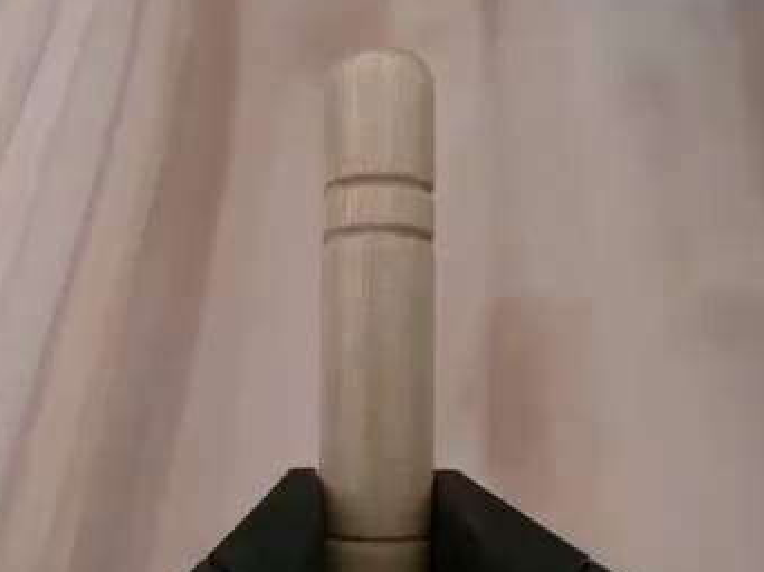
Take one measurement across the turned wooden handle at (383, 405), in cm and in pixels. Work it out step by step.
True size ≈ 1.5 cm
Opposite edges: (321, 404), (433, 406)
Size in pixels = √((433 − 321)² + (406 − 404)²) = 112 px
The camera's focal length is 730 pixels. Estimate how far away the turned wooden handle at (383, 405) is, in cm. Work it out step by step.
Distance = focal length × true size / size in pixels = 730 × 1.5 / 112 = 9.8 cm
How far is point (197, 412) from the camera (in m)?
0.254
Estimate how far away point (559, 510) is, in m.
0.254
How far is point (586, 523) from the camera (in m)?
0.252
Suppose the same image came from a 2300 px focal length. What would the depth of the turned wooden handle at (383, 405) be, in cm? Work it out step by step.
Distance = focal length × true size / size in pixels = 2300 × 1.5 / 112 = 30.8 cm
